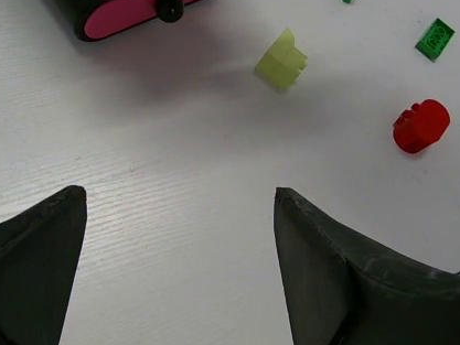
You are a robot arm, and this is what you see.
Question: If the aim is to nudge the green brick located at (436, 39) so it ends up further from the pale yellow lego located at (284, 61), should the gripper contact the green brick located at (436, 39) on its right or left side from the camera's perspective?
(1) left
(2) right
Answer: (1)

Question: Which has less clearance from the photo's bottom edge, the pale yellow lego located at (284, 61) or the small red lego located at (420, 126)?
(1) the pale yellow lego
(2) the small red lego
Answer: (2)

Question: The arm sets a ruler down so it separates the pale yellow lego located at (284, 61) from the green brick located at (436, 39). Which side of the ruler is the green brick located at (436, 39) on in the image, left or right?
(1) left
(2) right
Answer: (2)

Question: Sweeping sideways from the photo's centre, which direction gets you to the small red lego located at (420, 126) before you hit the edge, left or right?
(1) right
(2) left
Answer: (1)

